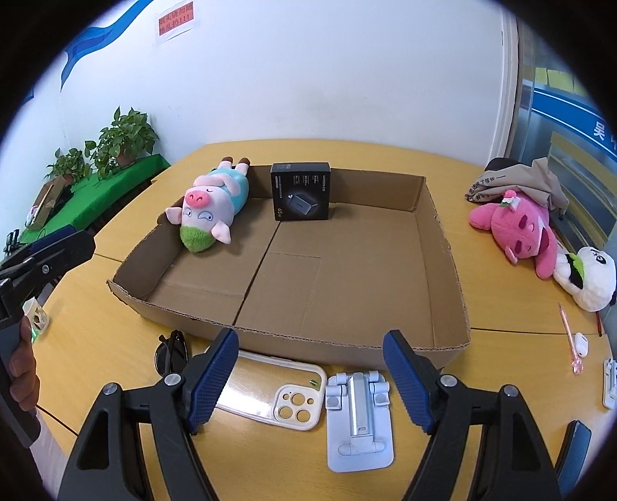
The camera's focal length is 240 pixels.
1. Please give distance of the black carton at <301, 191> from the spot at <139, 340>.
Options: 28 inches | 14 inches
14 inches
2. Please give distance of the shallow cardboard box at <451, 278> from the plush pig at <210, 204>.
Options: 14 inches | 28 inches
14 inches
3. Please give distance of the spot at <483, 190> from the white phone stand at <359, 420>.
Options: 12 inches | 4 inches | 7 inches | 23 inches
23 inches
4. Please give distance of the spot at <216, 106> from the spot at <484, 403>.
Options: 5 inches | 46 inches | 22 inches | 10 inches
46 inches
5. Please give distance of the spot at <202, 247> from the spot at <342, 411>.
Options: 7 inches | 12 inches
12 inches
